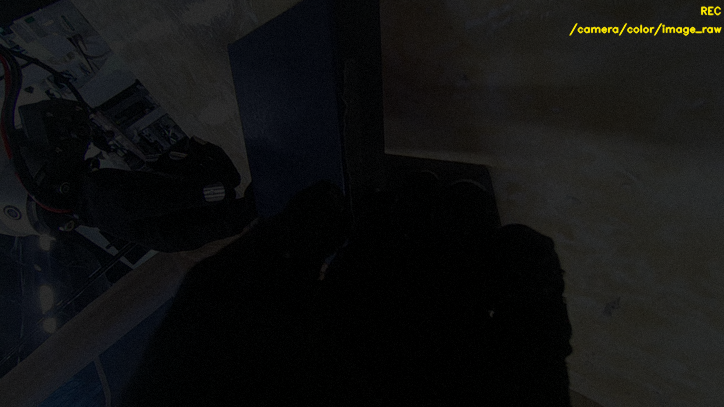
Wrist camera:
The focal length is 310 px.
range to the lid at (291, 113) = 14.9 cm
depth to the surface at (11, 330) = 327.8 cm
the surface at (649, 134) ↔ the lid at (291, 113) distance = 16.6 cm
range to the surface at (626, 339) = 25.0 cm
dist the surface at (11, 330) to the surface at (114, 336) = 408.5 cm
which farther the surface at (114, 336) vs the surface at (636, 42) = the surface at (114, 336)
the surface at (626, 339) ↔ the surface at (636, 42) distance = 24.3 cm
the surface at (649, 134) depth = 13.9 cm
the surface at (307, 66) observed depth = 13.0 cm
